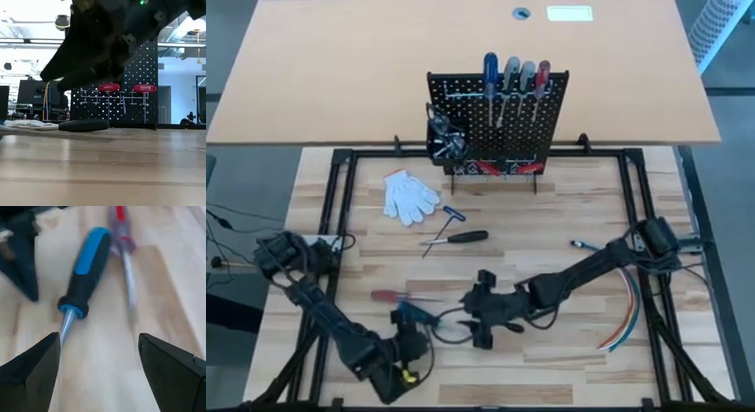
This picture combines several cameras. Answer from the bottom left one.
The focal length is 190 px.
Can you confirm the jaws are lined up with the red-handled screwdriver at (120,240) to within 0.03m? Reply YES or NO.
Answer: NO
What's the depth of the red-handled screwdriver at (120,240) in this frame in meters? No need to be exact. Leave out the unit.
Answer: 0.26
